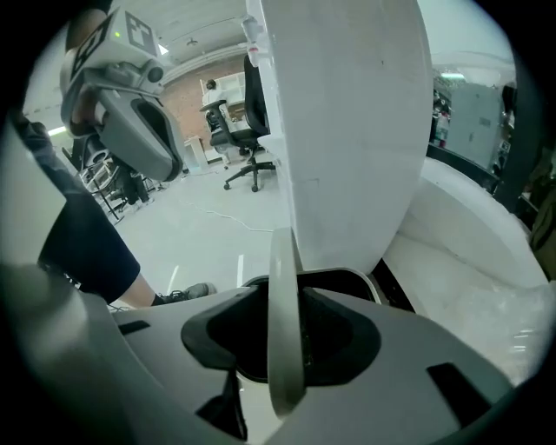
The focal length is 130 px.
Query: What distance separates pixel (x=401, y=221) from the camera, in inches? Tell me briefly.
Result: The distance between the lens and pixel (x=401, y=221) is 10.6 inches.
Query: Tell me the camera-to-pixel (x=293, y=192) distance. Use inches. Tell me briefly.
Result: In camera coordinates, pixel (x=293, y=192) has a depth of 7.5 inches.
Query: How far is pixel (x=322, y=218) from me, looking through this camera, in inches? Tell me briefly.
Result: The range from the camera to pixel (x=322, y=218) is 9.0 inches.
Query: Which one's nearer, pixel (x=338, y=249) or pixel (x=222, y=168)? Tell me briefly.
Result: Pixel (x=338, y=249) and pixel (x=222, y=168) differ in depth, and the closer of them is pixel (x=338, y=249).
